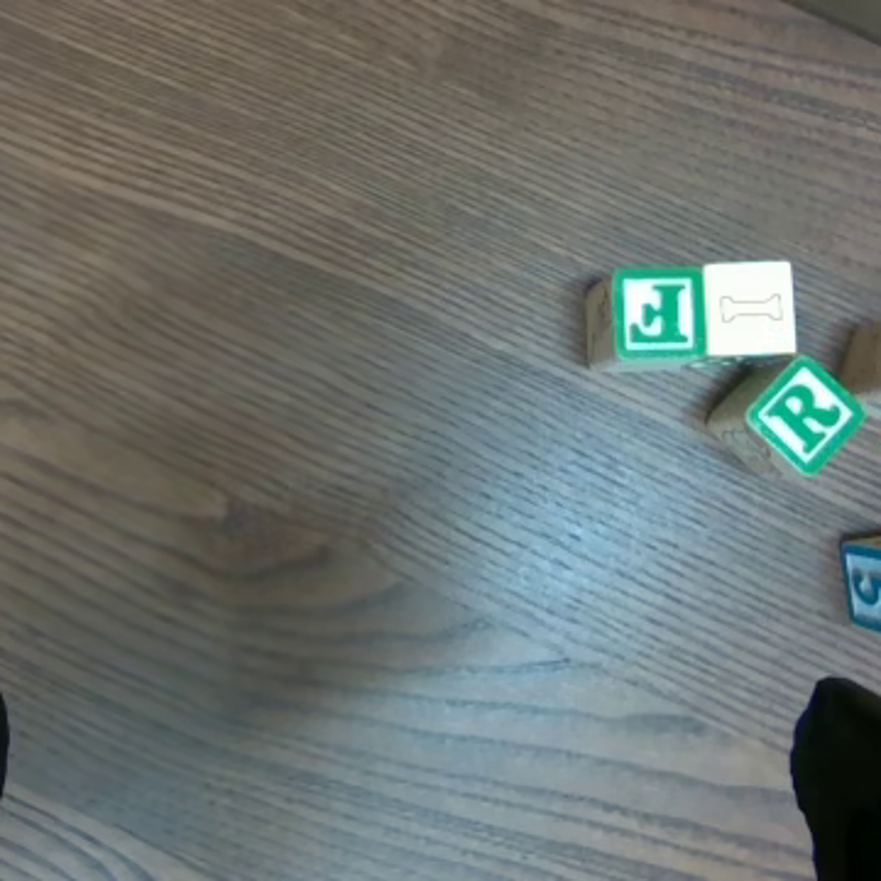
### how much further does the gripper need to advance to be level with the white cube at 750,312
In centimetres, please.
17.9 centimetres more.

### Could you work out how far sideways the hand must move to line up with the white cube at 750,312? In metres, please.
0.125 metres right, more or less.

